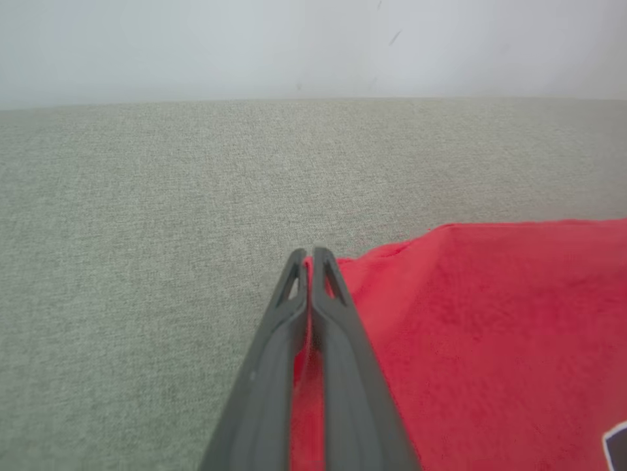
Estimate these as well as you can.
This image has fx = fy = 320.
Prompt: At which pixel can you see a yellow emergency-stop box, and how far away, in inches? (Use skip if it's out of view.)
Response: skip

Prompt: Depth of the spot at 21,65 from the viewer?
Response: 13.0 inches

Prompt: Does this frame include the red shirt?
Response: yes

